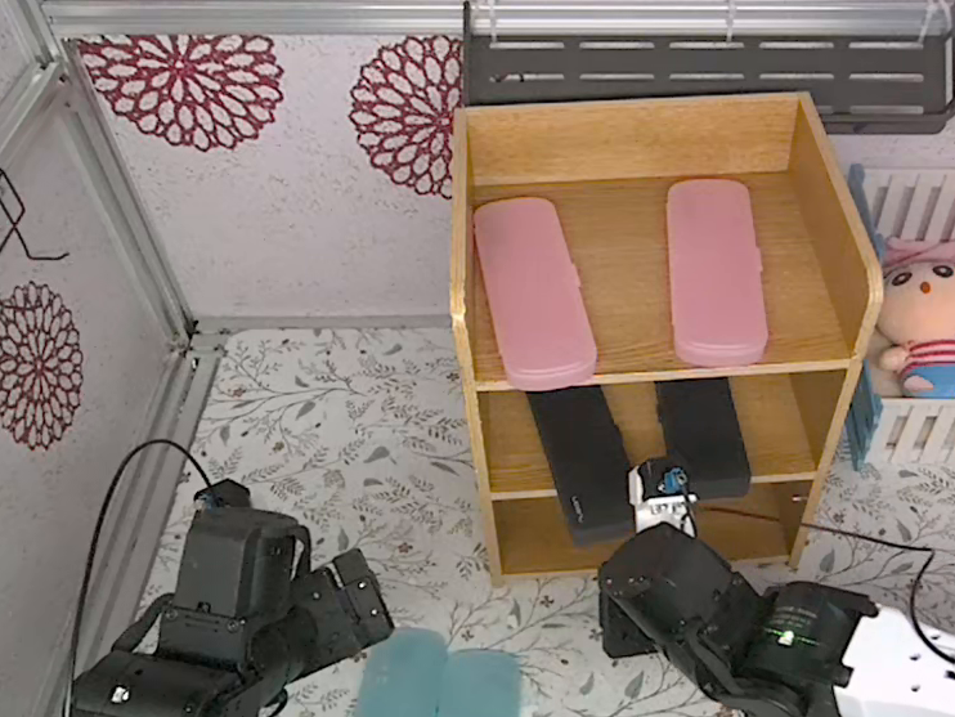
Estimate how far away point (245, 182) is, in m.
1.12
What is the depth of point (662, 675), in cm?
93.6
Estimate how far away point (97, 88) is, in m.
1.02
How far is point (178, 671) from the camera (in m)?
0.50
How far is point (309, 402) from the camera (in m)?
1.16
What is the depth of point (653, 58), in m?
0.95
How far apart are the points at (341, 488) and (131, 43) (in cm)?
51.2
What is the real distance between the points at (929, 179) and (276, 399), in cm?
82.0
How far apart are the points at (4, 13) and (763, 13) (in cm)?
73.3
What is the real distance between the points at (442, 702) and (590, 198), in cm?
49.3
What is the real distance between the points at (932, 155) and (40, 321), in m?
0.99
